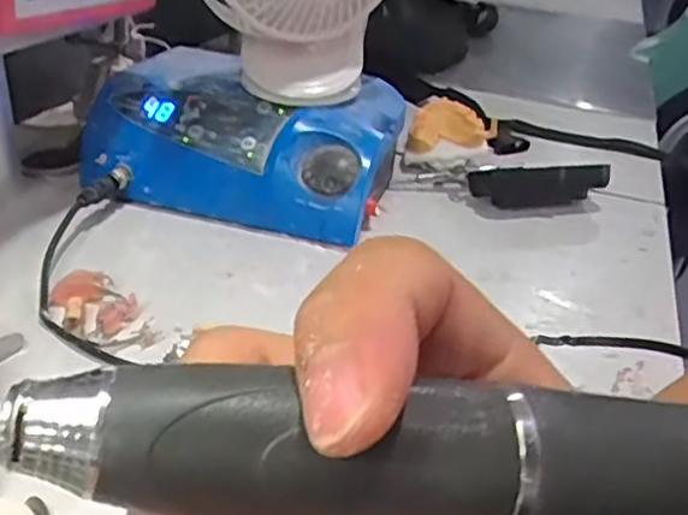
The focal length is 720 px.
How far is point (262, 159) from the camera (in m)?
0.545
